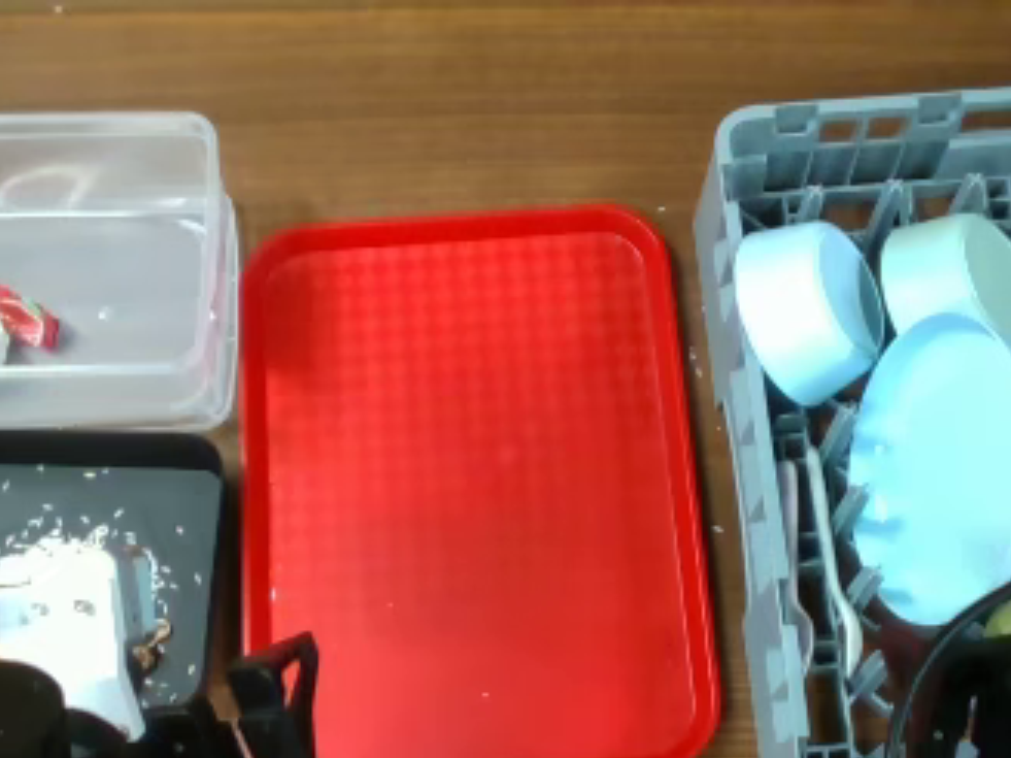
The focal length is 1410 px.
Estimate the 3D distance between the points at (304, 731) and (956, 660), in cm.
28.4
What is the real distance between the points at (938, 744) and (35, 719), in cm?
36.4
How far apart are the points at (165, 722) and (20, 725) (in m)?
0.11
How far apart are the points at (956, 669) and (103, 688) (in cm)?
36.0
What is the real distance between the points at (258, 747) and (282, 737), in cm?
1.4
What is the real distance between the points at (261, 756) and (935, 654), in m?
0.29
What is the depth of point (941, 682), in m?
0.59
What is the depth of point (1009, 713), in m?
0.58
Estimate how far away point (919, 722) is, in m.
0.61
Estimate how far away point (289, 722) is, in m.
0.60
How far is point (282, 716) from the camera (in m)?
0.59
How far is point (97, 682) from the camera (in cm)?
60.4
